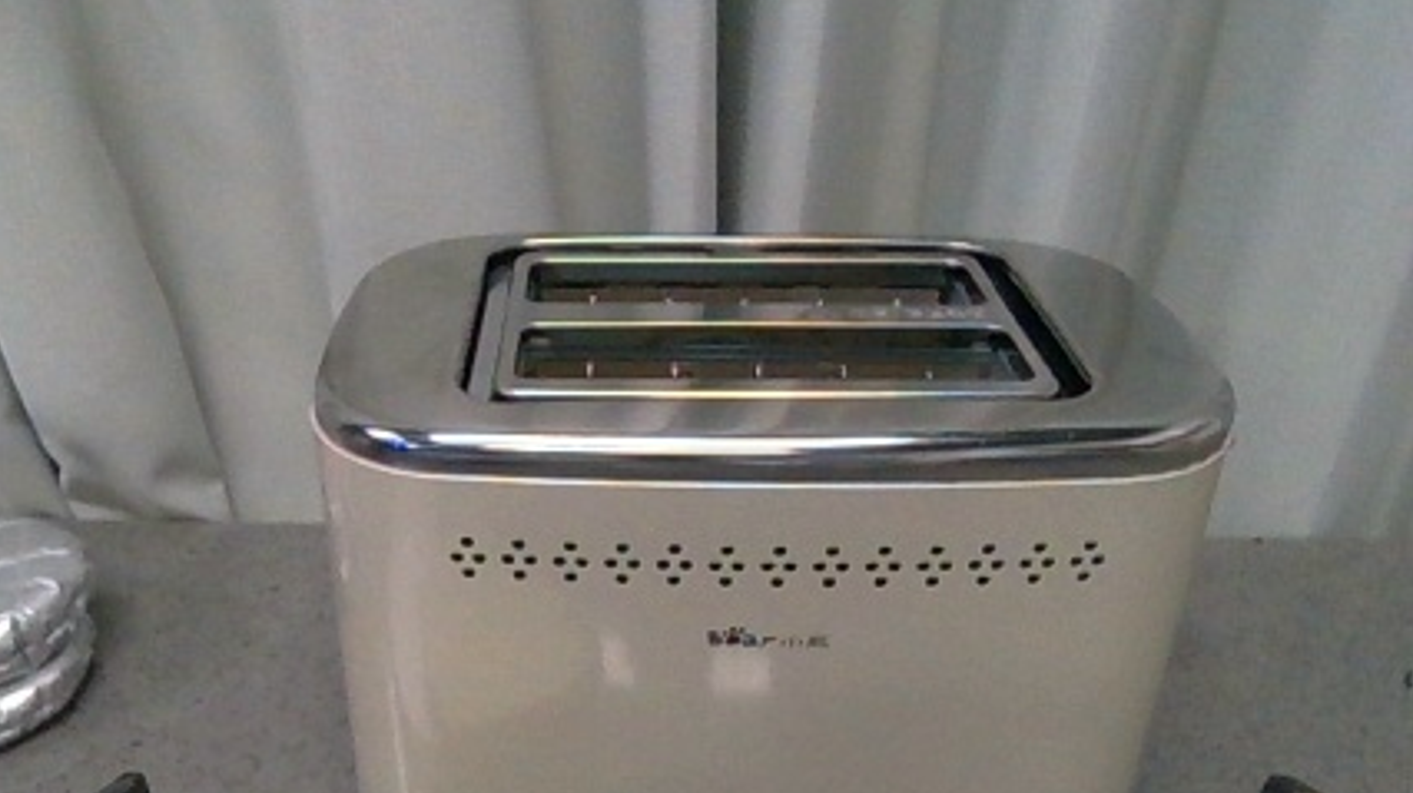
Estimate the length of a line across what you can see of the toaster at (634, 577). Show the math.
True span ≈ 23.0 cm
Edges: (336, 577), (1189, 577)
Span in pixels = 1189 − 336 = 853 px
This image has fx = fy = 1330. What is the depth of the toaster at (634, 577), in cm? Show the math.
Depth = focal length × true span ÷ span in pixels = 1330 × 23.0 ÷ 853 = 35.9 cm
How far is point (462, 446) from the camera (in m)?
0.329
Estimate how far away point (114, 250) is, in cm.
56.5
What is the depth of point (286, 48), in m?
0.523
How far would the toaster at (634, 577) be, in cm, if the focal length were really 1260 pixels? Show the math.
Depth = focal length × true span ÷ span in pixels = 1260 × 23.0 ÷ 853 = 34.0 cm
